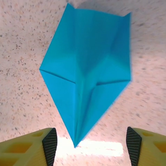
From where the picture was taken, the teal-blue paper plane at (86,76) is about 18.4 cm away.
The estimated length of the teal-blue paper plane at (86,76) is 16.6 cm.
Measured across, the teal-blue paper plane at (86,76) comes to 11.1 cm.
